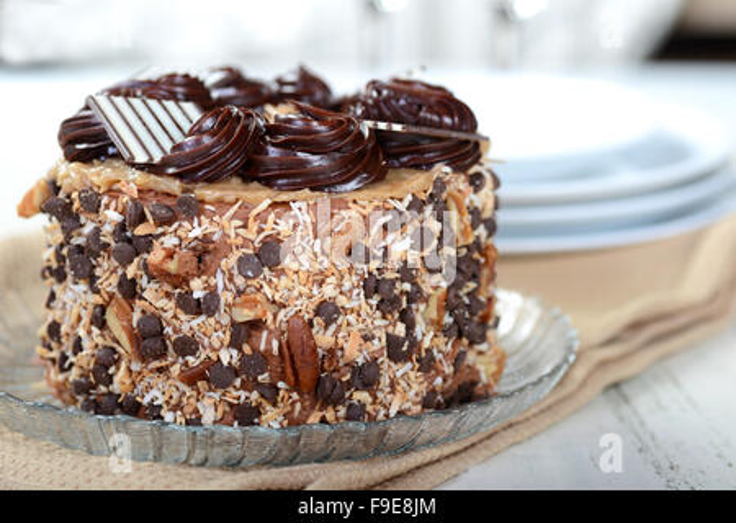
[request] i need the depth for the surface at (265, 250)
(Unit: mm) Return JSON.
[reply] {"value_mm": 500}
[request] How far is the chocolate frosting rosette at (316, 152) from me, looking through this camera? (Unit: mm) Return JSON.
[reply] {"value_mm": 511}
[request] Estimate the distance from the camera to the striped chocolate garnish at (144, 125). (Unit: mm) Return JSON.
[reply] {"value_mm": 521}
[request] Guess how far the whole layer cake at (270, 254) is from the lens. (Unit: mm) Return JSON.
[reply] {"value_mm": 500}
